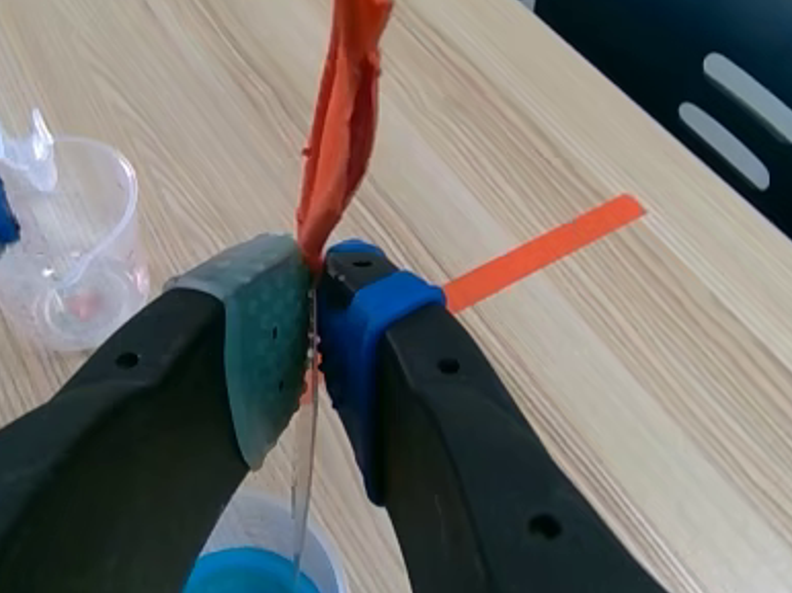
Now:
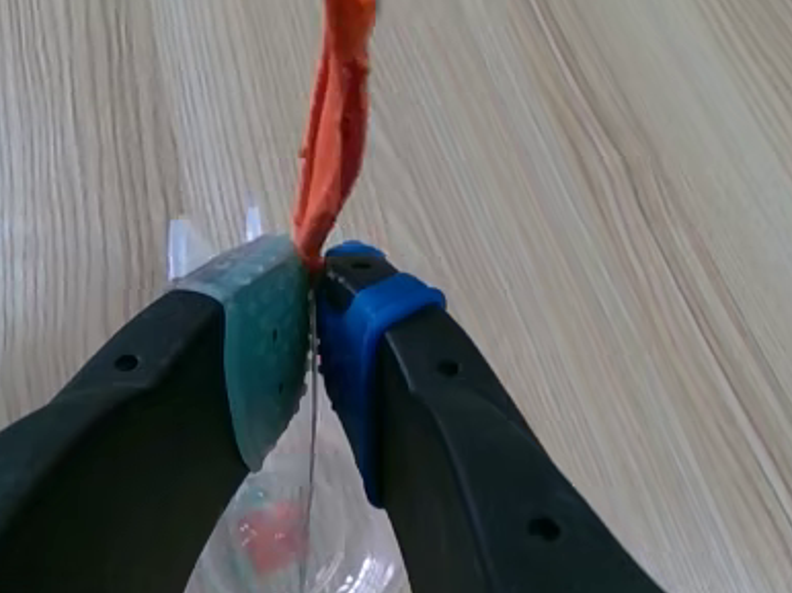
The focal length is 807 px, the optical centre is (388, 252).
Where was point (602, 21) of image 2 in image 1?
[257, 28]
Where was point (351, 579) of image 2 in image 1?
hidden
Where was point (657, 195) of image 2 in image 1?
[299, 108]
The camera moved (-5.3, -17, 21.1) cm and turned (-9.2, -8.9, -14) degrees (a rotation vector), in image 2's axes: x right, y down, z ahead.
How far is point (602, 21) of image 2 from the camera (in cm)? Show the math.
Same point in image 1: (257, 28)
Lens distortion: small
Corrected for the turn = (257, 28) rotated by (9.2, 8.9, 14) degrees = (456, -127)
Shift in y = -127 - 21 = -148 px
Pixels from centre = -127 - 252 = -379 px
Depth = (focal length * move down - pixels from centre * move ahead) / shift = (807 * (-17) - (-379) * 21.1) / (-148) = (-13719 - (-7996.9)) / (-148) = -5722.1 / (-148) = 38.7 cm
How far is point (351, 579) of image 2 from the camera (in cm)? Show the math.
Same point in image 1: hidden, so can't triangulate
Estimated depth ≈ 26.7 cm
